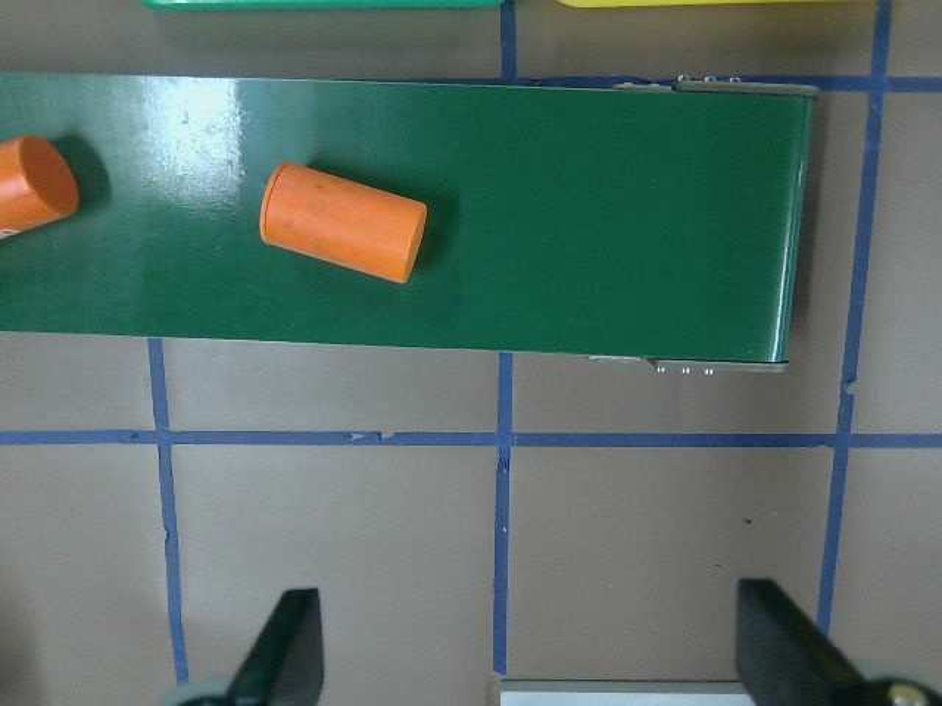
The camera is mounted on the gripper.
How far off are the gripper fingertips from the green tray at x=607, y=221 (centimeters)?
Estimated at 27.3 centimeters.
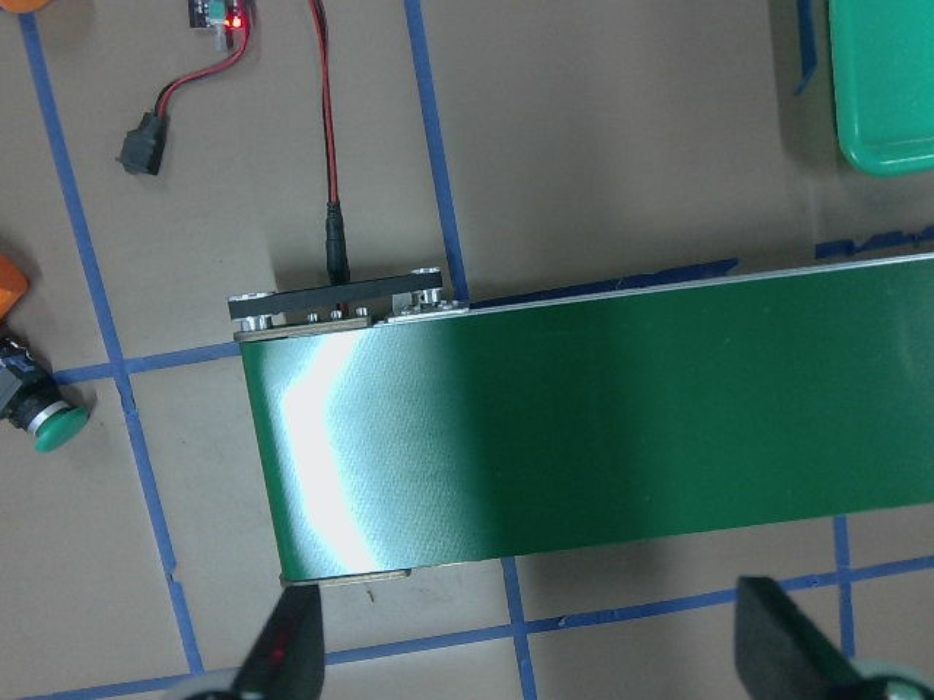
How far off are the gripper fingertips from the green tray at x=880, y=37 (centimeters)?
Estimated at 44.9 centimeters.
